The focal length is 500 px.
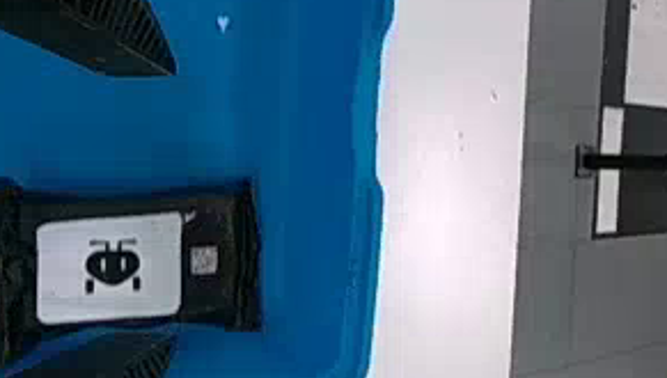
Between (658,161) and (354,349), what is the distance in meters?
1.40

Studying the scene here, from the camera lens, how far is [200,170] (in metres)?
0.29

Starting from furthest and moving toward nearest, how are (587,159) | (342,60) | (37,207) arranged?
(587,159), (342,60), (37,207)

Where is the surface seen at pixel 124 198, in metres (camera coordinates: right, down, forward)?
(-0.106, 0.005, 0.257)

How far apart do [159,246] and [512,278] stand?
0.28m

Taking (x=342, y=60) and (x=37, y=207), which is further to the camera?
(x=342, y=60)

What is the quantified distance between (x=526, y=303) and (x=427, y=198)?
4.185 feet

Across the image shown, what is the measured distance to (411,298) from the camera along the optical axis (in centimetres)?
36.5

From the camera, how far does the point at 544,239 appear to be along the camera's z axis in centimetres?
149.6

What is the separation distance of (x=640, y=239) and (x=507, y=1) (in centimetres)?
165.4

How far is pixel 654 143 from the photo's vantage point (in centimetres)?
170.3

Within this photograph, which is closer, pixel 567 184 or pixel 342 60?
pixel 342 60

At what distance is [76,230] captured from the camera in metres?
0.24

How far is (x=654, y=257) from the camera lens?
1748mm

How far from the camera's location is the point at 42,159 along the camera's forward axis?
0.842 feet

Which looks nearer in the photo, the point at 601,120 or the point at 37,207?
the point at 37,207

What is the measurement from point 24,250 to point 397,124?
23.5cm

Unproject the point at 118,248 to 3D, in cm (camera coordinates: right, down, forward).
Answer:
(-10.7, 3.0, 25.1)

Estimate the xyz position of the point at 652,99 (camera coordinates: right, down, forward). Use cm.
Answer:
(110.3, -31.0, 168.2)

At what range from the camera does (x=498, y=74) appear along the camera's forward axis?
1.276ft

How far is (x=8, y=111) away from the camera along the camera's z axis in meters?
0.25

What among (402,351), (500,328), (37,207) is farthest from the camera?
(500,328)

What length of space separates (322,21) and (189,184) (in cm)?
12.1
